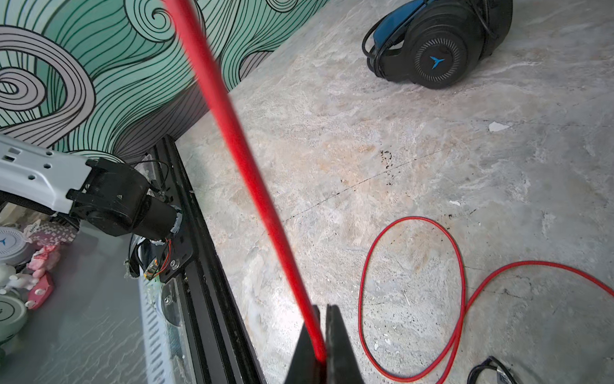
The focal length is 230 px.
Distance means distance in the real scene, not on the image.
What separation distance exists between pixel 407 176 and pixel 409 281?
0.124 meters

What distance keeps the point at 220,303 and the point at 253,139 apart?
0.951ft

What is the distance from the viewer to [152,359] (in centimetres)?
35.0

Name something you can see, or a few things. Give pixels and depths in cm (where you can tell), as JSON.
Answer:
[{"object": "thin red cable", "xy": [232, 123]}, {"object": "black headset", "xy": [438, 51], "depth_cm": 28.7}]

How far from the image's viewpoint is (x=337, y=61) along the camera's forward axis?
487 millimetres

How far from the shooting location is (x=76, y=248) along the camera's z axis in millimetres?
585

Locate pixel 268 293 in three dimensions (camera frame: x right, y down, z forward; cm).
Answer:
(-5.0, 12.5, 31.9)

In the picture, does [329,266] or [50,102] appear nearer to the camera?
[329,266]

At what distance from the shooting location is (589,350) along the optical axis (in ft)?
0.562

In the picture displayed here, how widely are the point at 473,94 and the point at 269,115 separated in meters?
0.370

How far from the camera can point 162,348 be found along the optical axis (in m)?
0.351

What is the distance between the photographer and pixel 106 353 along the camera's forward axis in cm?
39.4

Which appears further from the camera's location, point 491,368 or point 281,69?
point 281,69

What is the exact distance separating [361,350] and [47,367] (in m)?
0.549

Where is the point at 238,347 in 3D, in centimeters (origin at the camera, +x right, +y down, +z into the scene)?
(-8.5, 18.4, 31.1)

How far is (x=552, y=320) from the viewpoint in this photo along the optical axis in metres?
0.187

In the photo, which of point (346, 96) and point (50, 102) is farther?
point (50, 102)

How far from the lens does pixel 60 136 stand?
1.844 ft
